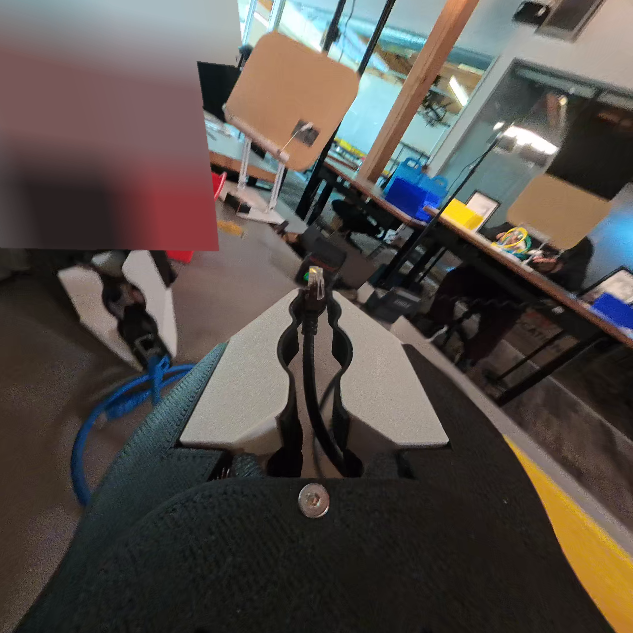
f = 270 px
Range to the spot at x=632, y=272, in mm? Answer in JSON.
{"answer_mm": 1733}

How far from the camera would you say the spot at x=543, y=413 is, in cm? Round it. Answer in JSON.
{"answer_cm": 232}

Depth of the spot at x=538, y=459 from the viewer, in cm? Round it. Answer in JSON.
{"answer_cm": 48}

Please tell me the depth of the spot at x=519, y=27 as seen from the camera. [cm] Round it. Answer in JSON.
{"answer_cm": 285}

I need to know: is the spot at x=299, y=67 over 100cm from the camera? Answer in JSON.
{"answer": false}

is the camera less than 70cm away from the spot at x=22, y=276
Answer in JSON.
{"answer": true}

